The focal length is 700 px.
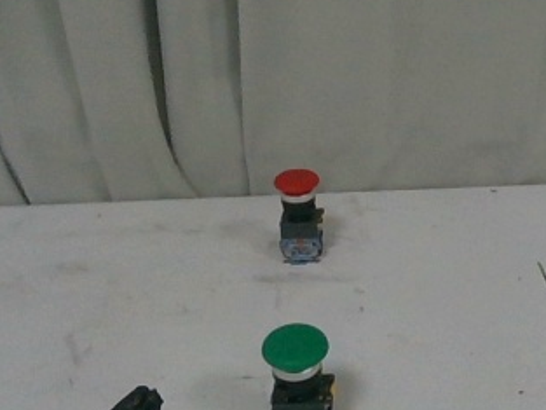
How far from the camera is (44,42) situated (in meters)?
0.648

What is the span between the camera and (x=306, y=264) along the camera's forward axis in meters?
0.605

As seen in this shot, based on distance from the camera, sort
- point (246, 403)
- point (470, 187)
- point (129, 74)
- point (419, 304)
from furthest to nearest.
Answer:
point (470, 187) > point (129, 74) > point (419, 304) > point (246, 403)

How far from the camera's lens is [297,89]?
0.646 metres

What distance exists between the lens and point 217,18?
61.8cm

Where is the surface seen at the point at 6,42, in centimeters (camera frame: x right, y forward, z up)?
(-23.2, 64.8, 14.2)

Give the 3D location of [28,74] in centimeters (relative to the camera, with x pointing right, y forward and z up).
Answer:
(-21.8, 66.4, 11.8)

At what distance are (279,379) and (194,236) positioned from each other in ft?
0.953

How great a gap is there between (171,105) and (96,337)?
0.230m

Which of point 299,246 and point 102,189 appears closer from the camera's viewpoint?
point 299,246

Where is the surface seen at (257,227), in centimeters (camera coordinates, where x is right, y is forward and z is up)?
(-1.3, 66.8, -2.2)

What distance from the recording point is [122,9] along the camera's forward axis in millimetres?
616

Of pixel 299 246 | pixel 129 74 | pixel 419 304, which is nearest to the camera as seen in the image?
pixel 419 304

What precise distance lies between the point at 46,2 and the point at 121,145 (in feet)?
0.465

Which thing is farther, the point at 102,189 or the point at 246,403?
the point at 102,189

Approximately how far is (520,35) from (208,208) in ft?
1.119

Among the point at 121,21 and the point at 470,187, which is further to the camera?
the point at 470,187

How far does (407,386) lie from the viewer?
0.461 m

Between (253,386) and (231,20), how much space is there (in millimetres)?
320

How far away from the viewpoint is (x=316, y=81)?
0.640 m

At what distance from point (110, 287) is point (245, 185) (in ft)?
0.594

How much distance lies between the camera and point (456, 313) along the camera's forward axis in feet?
1.722

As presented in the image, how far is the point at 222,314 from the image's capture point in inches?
21.82
